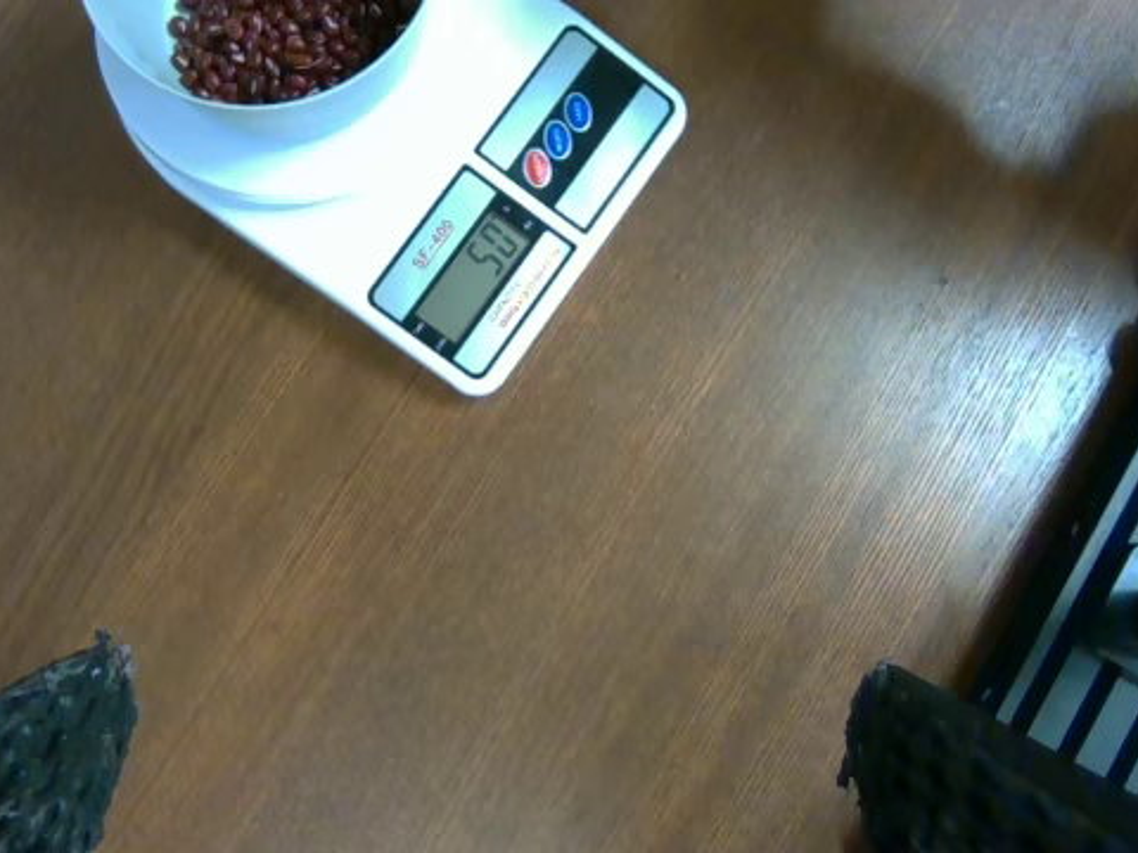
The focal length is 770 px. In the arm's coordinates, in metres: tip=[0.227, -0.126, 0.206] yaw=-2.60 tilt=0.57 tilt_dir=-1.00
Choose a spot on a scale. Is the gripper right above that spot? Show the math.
Scale: pixel (442, 212)
Going straight down, the gripper lands at: (511, 575)
Offset right in the picture ≈ -0.027 m
Offset up in the picture ≈ 0.143 m
Picture right, in the arm's axes = (cos(yaw), sin(yaw)) = (cos(-2.60), sin(-2.60)) = (-0.857, -0.516)
Picture up, in the arm's axes = (-sin(yaw), cos(yaw)) = (0.516, -0.857)
Move = offset right × picture right + offset up × picture up = -0.027 × (-0.857, -0.516) + 0.143 × (0.516, -0.857) = (0.097, -0.109) m
Target = tip + move = (0.227, -0.126) + (0.097, -0.109) = (0.324, -0.235) m
Distance to move = √(0.097² + (-0.109)²) = 0.146 m
Lined up (within 0.02 m)? 0.146 ≥ 0.02, so no
